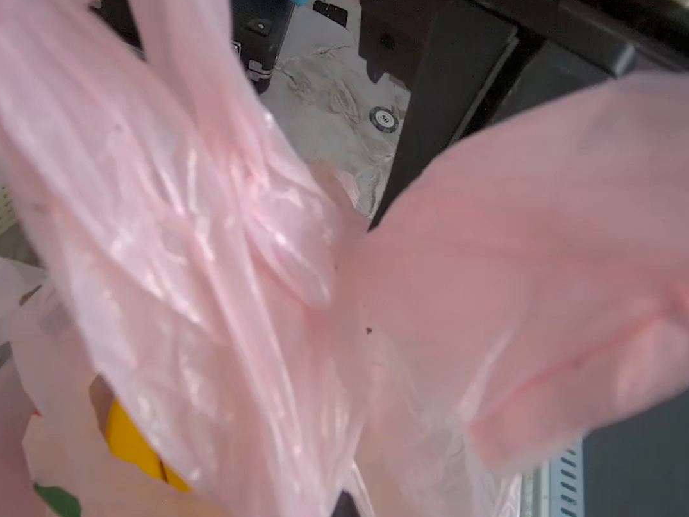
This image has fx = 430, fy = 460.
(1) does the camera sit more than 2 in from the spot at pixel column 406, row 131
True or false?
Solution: true
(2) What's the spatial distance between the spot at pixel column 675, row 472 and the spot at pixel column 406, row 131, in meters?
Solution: Best guess: 0.56 m.
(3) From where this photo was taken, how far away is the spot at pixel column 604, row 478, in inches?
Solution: That's 18 in.
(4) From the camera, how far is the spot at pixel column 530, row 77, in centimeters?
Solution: Roughly 10 cm from the viewpoint.
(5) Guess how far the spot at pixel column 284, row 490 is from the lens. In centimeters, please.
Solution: Roughly 7 cm.
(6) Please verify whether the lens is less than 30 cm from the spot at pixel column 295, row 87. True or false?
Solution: false
